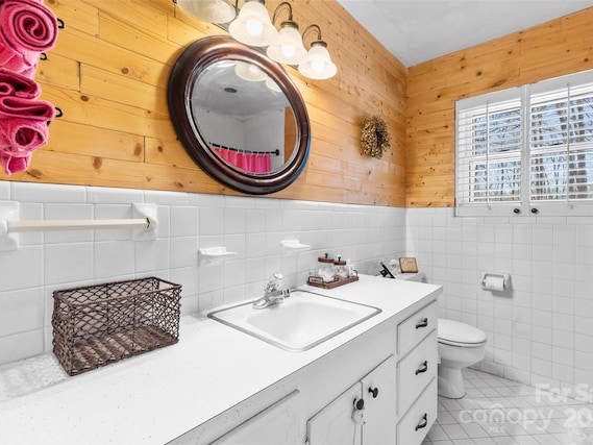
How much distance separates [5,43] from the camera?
1.89 ft

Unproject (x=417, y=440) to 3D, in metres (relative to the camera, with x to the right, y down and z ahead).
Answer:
(0.59, 1.05, 1.45)

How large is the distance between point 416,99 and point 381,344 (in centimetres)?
241

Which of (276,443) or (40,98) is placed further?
(40,98)

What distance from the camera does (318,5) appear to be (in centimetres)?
188

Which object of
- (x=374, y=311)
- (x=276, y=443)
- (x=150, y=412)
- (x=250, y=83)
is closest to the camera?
(x=150, y=412)

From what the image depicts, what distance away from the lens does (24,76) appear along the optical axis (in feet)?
2.01

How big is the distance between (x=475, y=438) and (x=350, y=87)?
2.30m

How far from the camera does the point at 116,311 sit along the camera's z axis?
94 centimetres

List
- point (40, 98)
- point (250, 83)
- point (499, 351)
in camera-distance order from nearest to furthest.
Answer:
1. point (40, 98)
2. point (250, 83)
3. point (499, 351)

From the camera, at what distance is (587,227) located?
1955mm

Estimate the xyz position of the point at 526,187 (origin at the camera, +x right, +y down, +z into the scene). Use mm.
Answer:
(1711, -263, 2192)

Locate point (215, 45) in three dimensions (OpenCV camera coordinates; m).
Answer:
(-0.34, -0.75, 1.31)

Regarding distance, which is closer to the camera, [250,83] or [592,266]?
[250,83]

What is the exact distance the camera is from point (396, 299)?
141 centimetres

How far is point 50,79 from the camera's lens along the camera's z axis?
0.90m

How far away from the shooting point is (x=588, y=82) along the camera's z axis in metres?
1.97

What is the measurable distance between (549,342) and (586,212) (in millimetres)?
944

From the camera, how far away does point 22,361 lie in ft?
2.79

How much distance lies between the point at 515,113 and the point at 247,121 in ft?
6.88

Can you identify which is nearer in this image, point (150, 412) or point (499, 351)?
point (150, 412)

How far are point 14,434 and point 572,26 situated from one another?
331 cm

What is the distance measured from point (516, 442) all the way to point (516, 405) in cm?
39
